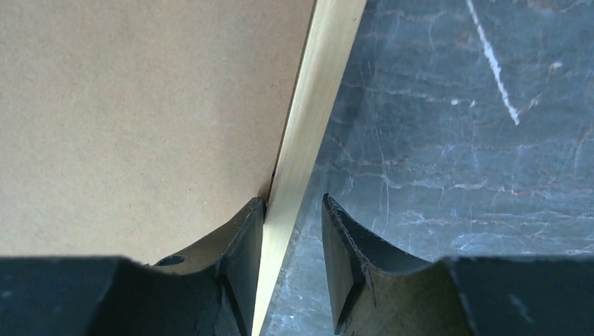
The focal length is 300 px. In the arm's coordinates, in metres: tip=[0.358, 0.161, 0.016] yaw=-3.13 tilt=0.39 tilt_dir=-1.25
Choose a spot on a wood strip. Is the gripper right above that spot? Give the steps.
Wood strip: pixel (335, 45)
Where the gripper would land: (293, 196)
Gap right in the image ≈ 0.017 m
Gap up in the image ≈ 0.073 m
Image right, in the arm's axes = (cos(yaw), sin(yaw)) = (cos(-3.13), sin(-3.13)) = (-1.000, -0.012)
Image up, in the arm's axes = (-sin(yaw), cos(yaw)) = (0.012, -1.000)
Move = gap right * image right + gap up * image up = 0.017 * (-1.000, -0.012) + 0.073 * (0.012, -1.000) = (-0.016, -0.073) m
Goal = tip + move = (0.358, 0.161) + (-0.016, -0.073) = (0.342, 0.088) m
Length of the move = sqrt((-0.016)^2 + (-0.073)^2) = 0.075 m
Lined up (within 0.02 m)? 0.075 >= 0.02, so no
